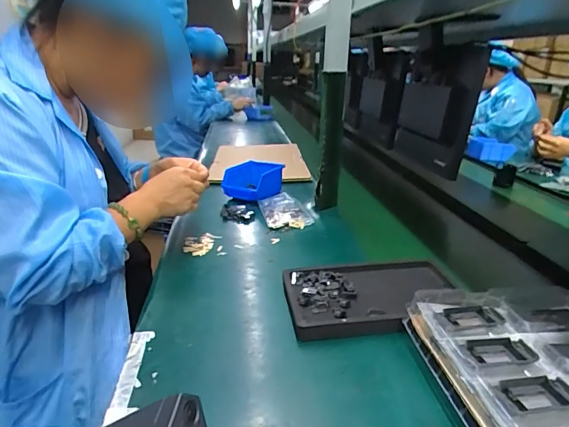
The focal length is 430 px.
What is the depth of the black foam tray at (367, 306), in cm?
60.9
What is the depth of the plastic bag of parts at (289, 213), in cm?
94.5
